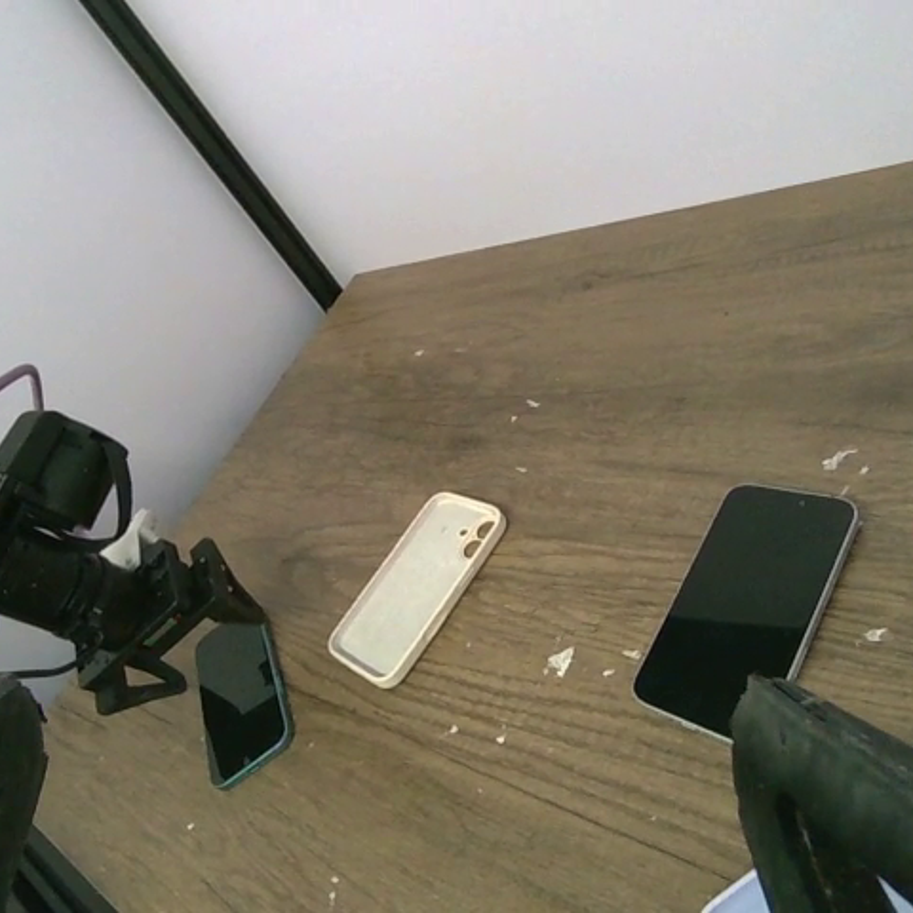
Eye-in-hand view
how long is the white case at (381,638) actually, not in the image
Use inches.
6.1 inches.
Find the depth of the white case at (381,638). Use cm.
52.9 centimeters.
